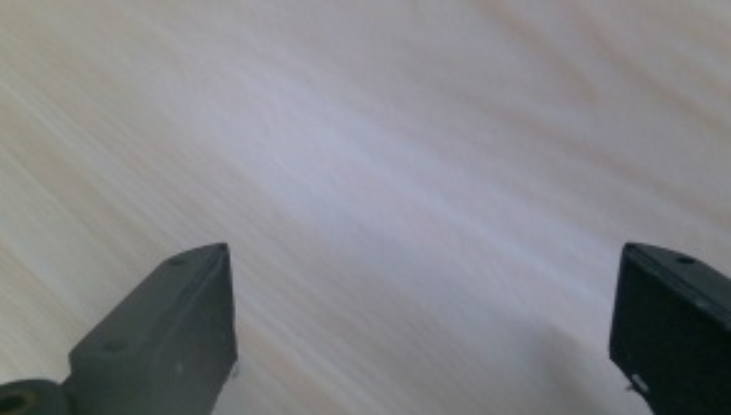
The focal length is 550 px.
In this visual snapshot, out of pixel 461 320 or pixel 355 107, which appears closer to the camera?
pixel 461 320

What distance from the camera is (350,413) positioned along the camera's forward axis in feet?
0.433

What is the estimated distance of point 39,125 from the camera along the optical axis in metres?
0.176

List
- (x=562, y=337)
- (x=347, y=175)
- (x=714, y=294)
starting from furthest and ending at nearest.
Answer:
(x=347, y=175) → (x=562, y=337) → (x=714, y=294)

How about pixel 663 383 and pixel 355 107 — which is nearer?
pixel 663 383

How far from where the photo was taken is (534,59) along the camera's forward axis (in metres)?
0.157

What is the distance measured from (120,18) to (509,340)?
160 mm

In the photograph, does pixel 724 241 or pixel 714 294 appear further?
pixel 724 241

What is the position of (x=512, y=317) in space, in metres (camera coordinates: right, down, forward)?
(0.036, 0.027, 0.134)

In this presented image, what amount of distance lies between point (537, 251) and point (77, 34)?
0.163 metres

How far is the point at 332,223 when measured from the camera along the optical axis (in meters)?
0.149

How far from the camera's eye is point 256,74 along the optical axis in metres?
0.170

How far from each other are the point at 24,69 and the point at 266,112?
0.088m

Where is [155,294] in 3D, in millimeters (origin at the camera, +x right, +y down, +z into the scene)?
(-30, 13, 79)

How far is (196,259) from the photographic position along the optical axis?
3.62 inches

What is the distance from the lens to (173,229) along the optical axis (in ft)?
0.509

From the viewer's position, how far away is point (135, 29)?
0.184 metres

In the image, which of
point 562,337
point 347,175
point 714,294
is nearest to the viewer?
point 714,294

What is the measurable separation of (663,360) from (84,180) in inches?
6.18

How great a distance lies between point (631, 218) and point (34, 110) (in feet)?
0.593

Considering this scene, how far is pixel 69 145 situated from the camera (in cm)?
17.1

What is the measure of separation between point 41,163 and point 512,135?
0.140m

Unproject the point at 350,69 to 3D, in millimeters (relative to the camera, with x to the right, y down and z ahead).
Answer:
(-4, -40, 165)
